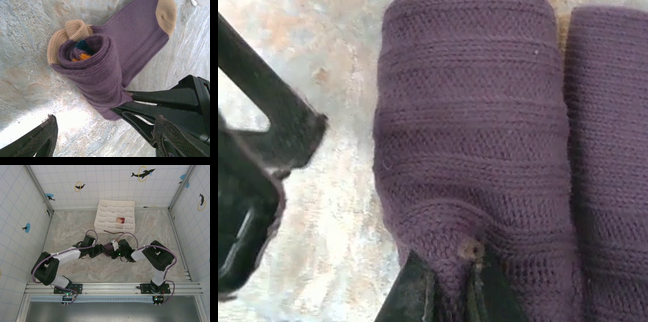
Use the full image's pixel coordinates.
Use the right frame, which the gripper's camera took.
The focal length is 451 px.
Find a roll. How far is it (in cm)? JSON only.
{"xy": [466, 117], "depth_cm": 9.5}
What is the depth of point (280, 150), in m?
0.13
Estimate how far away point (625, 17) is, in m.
0.11
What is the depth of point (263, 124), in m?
0.20
